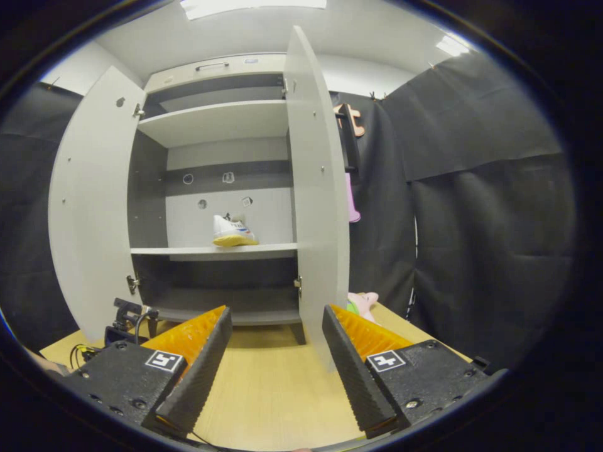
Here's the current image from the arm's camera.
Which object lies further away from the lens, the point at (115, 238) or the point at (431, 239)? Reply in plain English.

Out of the point at (115, 238) and the point at (431, 239), the one further from the camera is the point at (431, 239).

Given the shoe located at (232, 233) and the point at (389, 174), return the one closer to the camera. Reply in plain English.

Looking at the shoe located at (232, 233) and the point at (389, 174), the camera sits closer to the shoe located at (232, 233).

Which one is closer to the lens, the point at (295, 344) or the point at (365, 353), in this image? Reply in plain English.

The point at (295, 344) and the point at (365, 353) differ in depth, and the closer of them is the point at (365, 353).

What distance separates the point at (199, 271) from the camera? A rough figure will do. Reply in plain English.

In this image, the depth of the point at (199, 271) is roughly 686 mm.

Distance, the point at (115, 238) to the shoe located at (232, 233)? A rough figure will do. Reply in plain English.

The segment joining the point at (115, 238) and the shoe located at (232, 233) has a length of 322 mm.

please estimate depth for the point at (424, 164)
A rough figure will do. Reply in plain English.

The point at (424, 164) is at a depth of 929 mm.

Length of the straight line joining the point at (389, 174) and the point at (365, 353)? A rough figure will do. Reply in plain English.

The direct distance between the point at (389, 174) and the point at (365, 353) works out to 1172 mm.

